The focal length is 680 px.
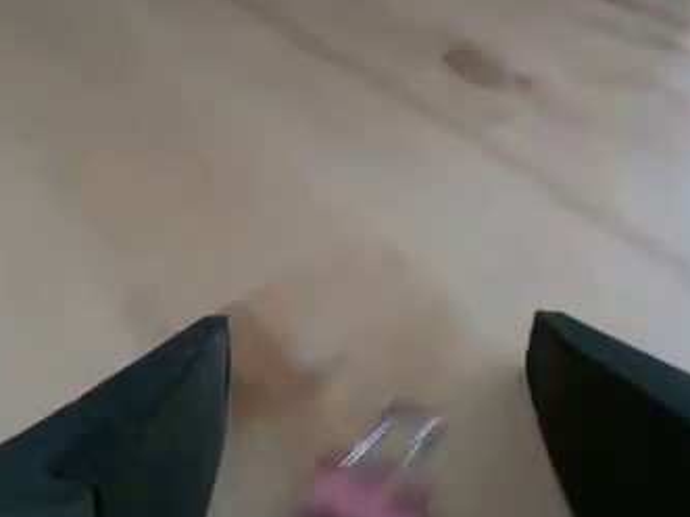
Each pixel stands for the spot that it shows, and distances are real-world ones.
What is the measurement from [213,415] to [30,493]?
37mm

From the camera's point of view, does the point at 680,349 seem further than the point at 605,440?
Yes

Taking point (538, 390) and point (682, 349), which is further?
point (682, 349)

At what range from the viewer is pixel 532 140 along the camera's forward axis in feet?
0.59

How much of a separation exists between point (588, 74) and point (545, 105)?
0.02 meters

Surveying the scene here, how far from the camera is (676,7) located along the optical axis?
23.5cm

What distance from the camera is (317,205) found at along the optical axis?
164 mm

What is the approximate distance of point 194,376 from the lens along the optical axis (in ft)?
0.28

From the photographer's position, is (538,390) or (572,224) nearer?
(538,390)

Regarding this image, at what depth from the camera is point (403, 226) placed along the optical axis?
15.8 centimetres

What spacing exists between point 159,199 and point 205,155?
0.065 ft

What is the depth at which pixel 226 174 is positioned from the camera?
0.570 ft

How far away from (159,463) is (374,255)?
0.09 metres

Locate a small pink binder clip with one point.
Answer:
(363, 501)

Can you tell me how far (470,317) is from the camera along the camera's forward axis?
13.8 cm

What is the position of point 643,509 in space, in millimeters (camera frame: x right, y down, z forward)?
(34, 28, 78)

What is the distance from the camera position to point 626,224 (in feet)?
0.51

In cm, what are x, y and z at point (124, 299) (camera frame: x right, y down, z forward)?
(-4.8, 0.9, 14.4)
